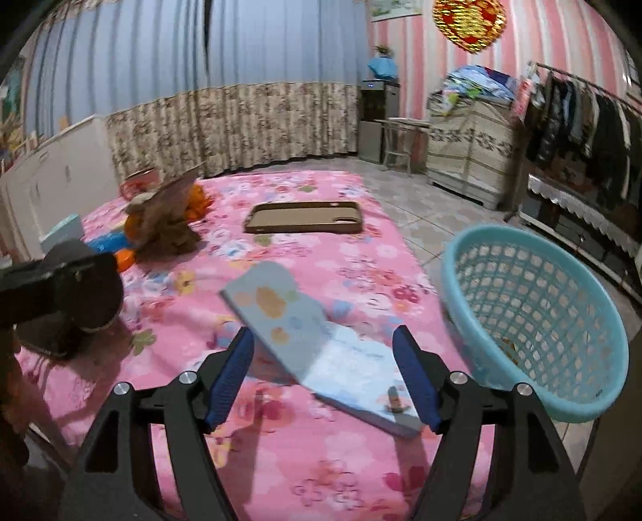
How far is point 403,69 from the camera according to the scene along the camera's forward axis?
2076 mm

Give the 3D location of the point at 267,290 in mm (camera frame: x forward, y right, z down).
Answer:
(146, -33, 16)

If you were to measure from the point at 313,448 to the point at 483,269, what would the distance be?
0.282 m

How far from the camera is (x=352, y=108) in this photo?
101.73 inches

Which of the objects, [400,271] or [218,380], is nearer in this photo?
[218,380]

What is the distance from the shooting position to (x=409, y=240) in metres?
1.209

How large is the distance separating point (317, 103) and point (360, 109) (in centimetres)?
55.1

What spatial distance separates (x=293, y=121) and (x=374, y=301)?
273.5 centimetres

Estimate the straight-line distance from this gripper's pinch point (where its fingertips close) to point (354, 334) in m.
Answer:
0.042

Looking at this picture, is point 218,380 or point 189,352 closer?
point 218,380

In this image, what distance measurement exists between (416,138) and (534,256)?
248.8 cm

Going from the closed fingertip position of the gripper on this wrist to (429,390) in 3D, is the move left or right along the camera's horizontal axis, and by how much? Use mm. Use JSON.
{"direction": "right", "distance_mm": 34}

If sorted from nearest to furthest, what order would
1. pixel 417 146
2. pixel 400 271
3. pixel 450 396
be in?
pixel 450 396, pixel 400 271, pixel 417 146

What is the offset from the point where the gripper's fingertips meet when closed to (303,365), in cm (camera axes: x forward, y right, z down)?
(1.0, -1.3, 2.5)

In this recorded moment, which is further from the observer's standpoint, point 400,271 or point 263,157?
point 263,157

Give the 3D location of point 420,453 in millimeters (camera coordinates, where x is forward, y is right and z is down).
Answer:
(93, 51, 100)

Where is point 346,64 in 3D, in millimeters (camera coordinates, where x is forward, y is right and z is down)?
(2230, 286, -2366)

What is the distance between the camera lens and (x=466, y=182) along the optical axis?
1718 millimetres

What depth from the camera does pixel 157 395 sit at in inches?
2.40

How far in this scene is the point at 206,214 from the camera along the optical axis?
1.123ft

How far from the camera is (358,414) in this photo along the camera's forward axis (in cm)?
11.6

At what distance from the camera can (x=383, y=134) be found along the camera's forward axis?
2.471 m

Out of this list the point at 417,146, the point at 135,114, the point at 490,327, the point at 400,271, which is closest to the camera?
the point at 400,271

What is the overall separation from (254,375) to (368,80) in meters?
3.075

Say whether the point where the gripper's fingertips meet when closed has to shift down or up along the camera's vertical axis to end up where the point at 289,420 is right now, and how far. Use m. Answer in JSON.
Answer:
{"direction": "down", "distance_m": 0.049}

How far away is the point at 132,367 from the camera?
12.6cm

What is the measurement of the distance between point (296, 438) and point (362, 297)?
11.9cm
